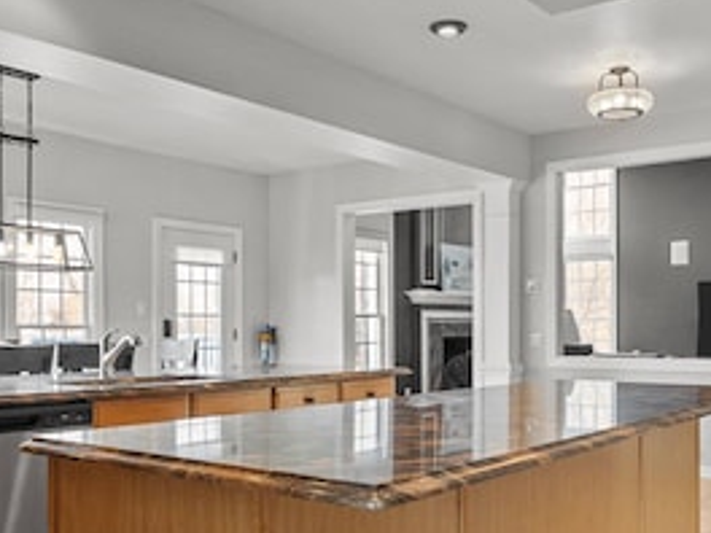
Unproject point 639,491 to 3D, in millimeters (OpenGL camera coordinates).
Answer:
(880, -697, -2628)

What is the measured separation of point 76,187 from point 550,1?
442cm

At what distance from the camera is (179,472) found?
142cm

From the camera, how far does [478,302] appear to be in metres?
6.78

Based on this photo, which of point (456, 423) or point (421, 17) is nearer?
point (456, 423)

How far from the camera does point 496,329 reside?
6.62m

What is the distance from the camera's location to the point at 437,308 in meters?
9.45

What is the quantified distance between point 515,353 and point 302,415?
15.3 feet

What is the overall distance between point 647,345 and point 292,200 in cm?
349

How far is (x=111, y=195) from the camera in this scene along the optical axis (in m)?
6.95

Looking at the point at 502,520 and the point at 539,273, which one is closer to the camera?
the point at 502,520

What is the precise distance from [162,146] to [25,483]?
14.9 feet

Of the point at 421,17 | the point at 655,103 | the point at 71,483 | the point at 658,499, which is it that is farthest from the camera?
the point at 655,103

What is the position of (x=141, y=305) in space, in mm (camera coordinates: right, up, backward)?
(-1717, -327, -7048)

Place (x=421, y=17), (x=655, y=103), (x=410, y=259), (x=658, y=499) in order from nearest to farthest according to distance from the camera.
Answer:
(x=658, y=499) < (x=421, y=17) < (x=655, y=103) < (x=410, y=259)

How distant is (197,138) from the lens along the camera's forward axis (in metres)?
6.81

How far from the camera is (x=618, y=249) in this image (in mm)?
7858

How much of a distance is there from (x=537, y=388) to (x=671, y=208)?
5267 millimetres

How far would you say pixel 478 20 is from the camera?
4287 mm

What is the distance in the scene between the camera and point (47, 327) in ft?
21.1

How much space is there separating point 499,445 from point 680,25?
135 inches

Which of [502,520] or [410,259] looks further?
[410,259]

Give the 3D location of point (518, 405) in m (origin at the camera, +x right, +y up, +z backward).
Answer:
(0.45, -0.39, -2.37)
